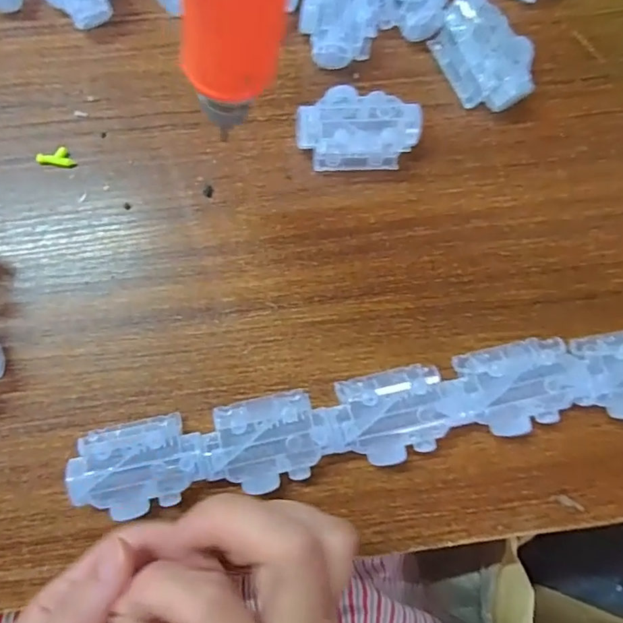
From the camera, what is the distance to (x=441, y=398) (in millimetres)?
284

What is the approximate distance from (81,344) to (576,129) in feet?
1.106

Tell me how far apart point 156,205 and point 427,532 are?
242mm

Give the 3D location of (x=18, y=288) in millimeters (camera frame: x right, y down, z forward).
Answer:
(-171, -14, 274)

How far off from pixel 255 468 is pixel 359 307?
111mm

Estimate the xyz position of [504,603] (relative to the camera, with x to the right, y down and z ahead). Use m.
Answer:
(0.150, 0.232, 0.439)

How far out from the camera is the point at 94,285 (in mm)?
281

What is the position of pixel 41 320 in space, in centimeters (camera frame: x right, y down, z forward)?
(-15.7, 0.5, 27.5)

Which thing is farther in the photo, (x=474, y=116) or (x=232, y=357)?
(x=474, y=116)

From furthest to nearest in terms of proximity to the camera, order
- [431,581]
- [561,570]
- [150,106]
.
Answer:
[561,570] > [431,581] > [150,106]

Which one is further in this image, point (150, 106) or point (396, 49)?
point (396, 49)

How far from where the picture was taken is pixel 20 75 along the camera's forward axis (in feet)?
0.943

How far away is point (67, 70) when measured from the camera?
0.294 meters

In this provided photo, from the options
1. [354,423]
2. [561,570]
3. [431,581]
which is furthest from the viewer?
[561,570]

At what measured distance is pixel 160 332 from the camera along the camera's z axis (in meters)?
0.285

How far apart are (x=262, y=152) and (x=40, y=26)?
0.537 feet

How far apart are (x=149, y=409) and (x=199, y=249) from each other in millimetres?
97

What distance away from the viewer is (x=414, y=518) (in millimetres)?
297

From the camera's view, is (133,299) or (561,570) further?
(561,570)

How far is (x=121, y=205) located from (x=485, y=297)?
0.740ft

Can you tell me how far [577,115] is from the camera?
0.352 m

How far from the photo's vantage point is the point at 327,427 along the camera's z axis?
10.64 inches

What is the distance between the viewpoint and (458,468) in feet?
1.005
